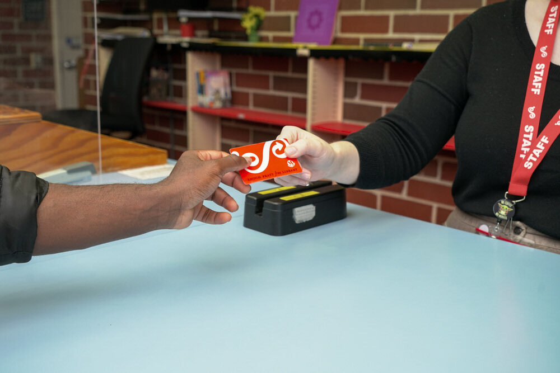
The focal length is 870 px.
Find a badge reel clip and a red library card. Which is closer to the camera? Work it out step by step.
Badge reel clip: pixel (504, 215), depth ≈ 116.5 cm
Red library card: pixel (266, 161), depth ≈ 103.4 cm
Comparison: 103.4 < 116.5
Closer to the camera: red library card
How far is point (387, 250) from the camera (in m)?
1.102
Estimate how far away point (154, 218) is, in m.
0.947
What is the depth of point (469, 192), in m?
1.210
